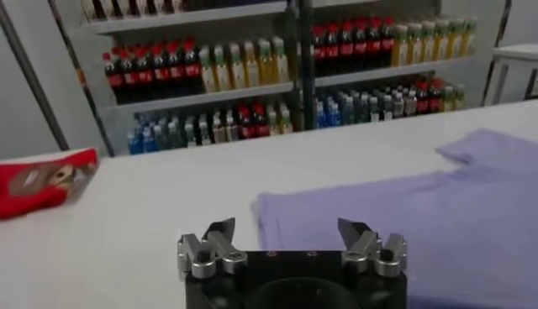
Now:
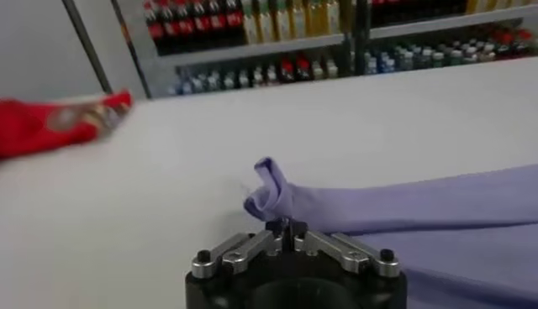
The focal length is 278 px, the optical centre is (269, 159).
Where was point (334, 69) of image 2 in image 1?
[287, 112]
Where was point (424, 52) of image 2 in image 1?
[362, 97]
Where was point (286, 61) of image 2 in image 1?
[243, 105]
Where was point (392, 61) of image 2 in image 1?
[337, 105]
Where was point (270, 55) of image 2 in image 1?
[228, 101]
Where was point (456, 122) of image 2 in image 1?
[376, 174]
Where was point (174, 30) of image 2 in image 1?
[133, 80]
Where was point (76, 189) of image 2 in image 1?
[50, 255]
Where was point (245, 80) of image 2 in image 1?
[204, 124]
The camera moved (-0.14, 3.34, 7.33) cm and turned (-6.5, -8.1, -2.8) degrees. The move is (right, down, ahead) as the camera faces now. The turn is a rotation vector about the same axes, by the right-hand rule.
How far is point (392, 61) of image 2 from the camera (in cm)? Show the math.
Match in image 1: (337, 105)
Lens distortion: small
Corrected for the turn = (337, 105) rotated by (6.5, 8.1, 2.8) degrees = (387, 73)
Shift in y = 73 - 61 = 12 px
Pixels from centre = 73 - 159 = -86 px
Depth = (focal length × move down - pixels from centre × move ahead) / shift = (278 × 3.34 - (-86) × 7.33) / 12 = (928.52 - (-630.38)) / 12 = 1558.9 / 12 = 129.9 cm
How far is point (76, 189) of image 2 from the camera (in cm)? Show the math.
Match in image 1: (50, 255)
Lens distortion: small
Corrected for the turn = (50, 255) rotated by (6.5, 8.1, 2.8) degrees = (109, 205)
Shift in x = 109 - 76 = 33 px
Pixels from centre = 109 - 269 = -160 px
Depth = (focal length × move right - pixels from centre × move ahead) / shift = (278 × (-0.14) - (-160) × 7.33) / 33 = (-38.92 - (-1172.8)) / 33 = 1133.88 / 33 = 34.4 cm
